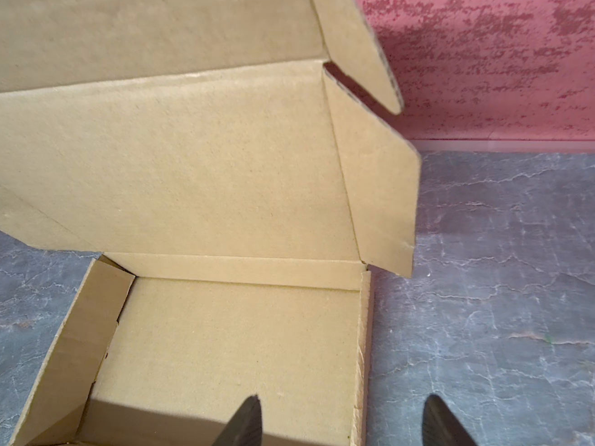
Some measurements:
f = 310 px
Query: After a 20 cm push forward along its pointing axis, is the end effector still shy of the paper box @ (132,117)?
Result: no
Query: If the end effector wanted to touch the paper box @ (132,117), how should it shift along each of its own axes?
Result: left: 0.108 m / up: 0.072 m / forward: 0.106 m
